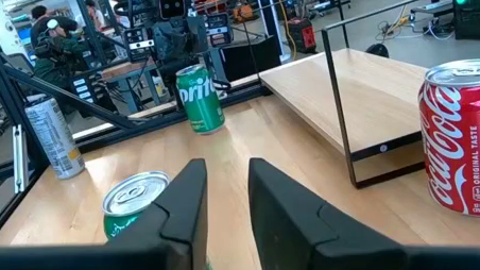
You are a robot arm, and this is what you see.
If the photo were rotated 360 degrees, which side would the red cola can seen at (470, 91) end up on, right or left?
Right.
If the red cola can seen at (470, 91) is struck on the side facing toward the green can seen at (134, 193), which way does it get knocked from the camera's view, right or left?
Right.
Pushed sideways the long way to the frame's border, which border does the green can seen at (134, 193) hit, right or left?
Right.
Cutting away the image from the bottom up, is the red cola can seen at (470, 91) gone before the green can seen at (134, 193)?
No.
